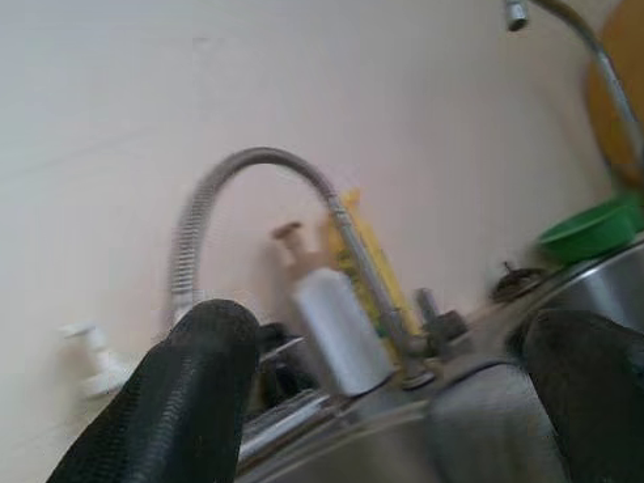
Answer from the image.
Q: Work out how much farther point 563,187 lies from the camera than point 475,465 does. [inches]
A: 16.1
Q: depth from camera for point 478,380
[inches]
A: 16.2
Q: Point 555,164 nearer to the lens than point 619,271? (Y/N)
A: N.
Q: Compute the depth of point 538,135 in camera coordinates. [inches]
A: 31.0
Q: What's the z-distance of point 90,151 from the camera? [inches]
A: 21.9
Q: What is the true 3D distance from point 538,135 to point 563,187? [inches]
A: 3.4
